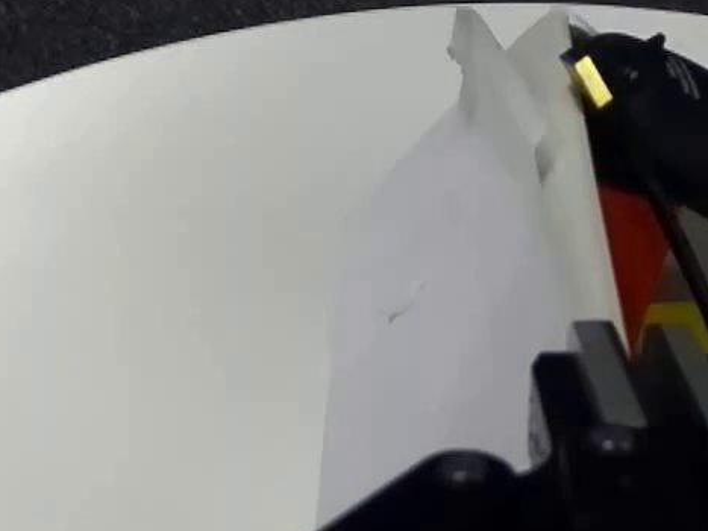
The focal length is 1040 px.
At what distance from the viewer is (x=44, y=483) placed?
35.9 centimetres

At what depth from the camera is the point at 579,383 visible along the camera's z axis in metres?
0.140

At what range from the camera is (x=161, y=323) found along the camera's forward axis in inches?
15.13

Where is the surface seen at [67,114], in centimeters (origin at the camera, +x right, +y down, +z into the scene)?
(-10.9, -5.8, 40.7)

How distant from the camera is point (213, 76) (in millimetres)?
421

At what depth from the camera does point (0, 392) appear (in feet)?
1.207

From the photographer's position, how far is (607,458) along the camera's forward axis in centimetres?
11.3

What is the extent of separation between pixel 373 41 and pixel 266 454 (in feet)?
0.587

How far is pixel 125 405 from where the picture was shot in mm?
372

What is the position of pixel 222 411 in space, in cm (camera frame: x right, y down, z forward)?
(-4.6, 5.2, 37.5)

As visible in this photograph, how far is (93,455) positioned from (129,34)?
0.971 metres

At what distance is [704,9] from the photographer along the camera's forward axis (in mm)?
1403

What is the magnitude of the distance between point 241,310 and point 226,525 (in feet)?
0.258

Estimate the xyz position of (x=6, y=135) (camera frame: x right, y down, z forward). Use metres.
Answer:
(-0.129, -0.049, 0.401)

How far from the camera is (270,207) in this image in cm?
40.7
